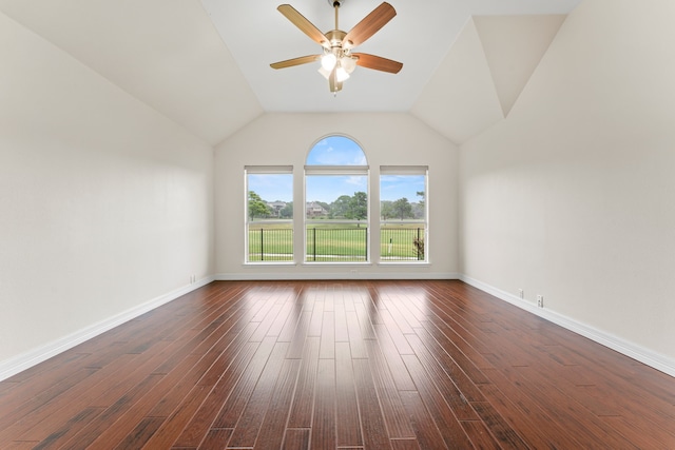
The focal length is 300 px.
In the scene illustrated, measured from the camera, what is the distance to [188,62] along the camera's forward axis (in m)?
3.31

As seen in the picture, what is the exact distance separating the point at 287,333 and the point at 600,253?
2.93 meters

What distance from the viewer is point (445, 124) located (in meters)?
5.07

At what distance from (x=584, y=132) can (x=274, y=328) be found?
352cm

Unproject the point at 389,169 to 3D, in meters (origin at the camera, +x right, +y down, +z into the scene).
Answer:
(0.98, -1.05, 5.58)

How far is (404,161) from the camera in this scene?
554 cm

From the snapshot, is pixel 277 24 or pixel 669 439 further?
pixel 277 24

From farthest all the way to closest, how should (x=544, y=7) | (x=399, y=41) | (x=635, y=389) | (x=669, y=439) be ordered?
1. (x=399, y=41)
2. (x=544, y=7)
3. (x=635, y=389)
4. (x=669, y=439)

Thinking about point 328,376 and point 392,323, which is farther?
point 392,323

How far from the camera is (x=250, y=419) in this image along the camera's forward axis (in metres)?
1.63

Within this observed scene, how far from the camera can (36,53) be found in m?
2.26

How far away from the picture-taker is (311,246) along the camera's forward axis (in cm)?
567

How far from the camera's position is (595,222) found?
268cm

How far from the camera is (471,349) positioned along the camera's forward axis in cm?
252

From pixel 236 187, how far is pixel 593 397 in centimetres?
530

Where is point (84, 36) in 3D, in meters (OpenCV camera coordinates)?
(-2.08, -1.55, 2.45)

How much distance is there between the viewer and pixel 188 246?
4.57 m

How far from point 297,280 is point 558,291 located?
3819 mm

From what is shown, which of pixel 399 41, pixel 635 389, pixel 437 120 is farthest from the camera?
pixel 437 120

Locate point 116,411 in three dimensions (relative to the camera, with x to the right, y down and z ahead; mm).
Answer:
(-1256, 1061, 1694)

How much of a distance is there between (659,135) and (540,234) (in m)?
1.43

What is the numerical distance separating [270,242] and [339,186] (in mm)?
1702

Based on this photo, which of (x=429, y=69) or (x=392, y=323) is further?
(x=429, y=69)
